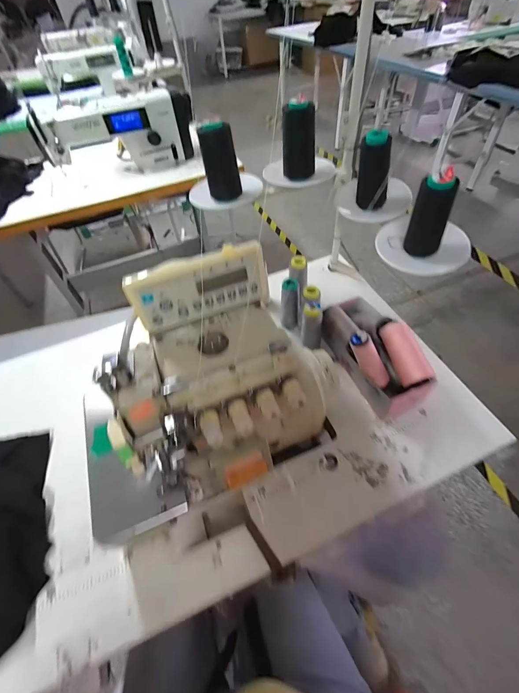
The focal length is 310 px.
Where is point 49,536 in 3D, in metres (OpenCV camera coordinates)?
(-0.298, 0.270, 0.455)

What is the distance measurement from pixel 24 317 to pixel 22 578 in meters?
1.958

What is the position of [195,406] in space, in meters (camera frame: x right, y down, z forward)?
(-0.071, 0.067, 0.353)

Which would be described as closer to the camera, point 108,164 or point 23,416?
point 23,416

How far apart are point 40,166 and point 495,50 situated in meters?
2.418

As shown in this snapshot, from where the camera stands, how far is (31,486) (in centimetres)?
49.7

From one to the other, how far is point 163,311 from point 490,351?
1749 mm

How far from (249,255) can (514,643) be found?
1.405 meters

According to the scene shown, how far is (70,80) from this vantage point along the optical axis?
196.7 centimetres

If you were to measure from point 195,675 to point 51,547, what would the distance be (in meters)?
0.326

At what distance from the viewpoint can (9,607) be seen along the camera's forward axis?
0.406 m

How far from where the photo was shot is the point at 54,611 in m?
0.403

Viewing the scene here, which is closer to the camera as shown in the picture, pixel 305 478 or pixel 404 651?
pixel 305 478

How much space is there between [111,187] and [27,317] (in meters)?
1.091

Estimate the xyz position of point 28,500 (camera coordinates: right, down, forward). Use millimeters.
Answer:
(-347, 232, 481)

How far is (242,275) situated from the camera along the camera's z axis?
35.8 cm

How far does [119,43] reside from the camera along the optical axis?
3.814 ft

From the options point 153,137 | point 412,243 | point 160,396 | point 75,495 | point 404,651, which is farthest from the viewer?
point 153,137

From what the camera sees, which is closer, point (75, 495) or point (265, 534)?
point (265, 534)

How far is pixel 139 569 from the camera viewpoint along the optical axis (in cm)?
42.4

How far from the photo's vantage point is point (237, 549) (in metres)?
0.427

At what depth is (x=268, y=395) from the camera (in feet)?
1.179

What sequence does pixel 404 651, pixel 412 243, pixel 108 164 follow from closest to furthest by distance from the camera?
pixel 412 243 < pixel 404 651 < pixel 108 164
